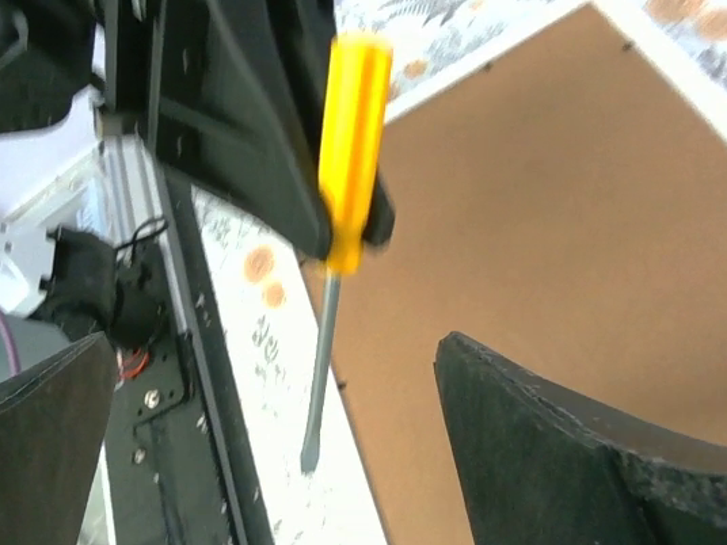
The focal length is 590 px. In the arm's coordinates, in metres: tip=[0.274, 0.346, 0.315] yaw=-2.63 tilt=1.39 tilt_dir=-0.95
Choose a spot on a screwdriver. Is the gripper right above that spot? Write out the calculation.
Screwdriver: pixel (357, 75)
Where the gripper would land: (509, 481)
Offset right in the image: about 0.035 m, ignoring height (the point only appears left of the landing spot because of the viewpoint)
Offset up in the image: about 0.061 m
Image right, in the arm's axes = (cos(yaw), sin(yaw)) = (cos(-2.63), sin(-2.63)) = (-0.872, -0.490)
Image up, in the arm's axes = (-sin(yaw), cos(yaw)) = (0.490, -0.872)
Move = offset right * image right + offset up * image up = 0.035 * (-0.872, -0.490) + 0.061 * (0.490, -0.872) = (-0.001, -0.070) m
Goal = tip + move = (0.274, 0.346) + (-0.001, -0.070) = (0.273, 0.276) m
Length of the move = sqrt((-0.001)^2 + (-0.070)^2) = 0.070 m
Lined up (within 0.02 m)? 0.070 >= 0.02, so no
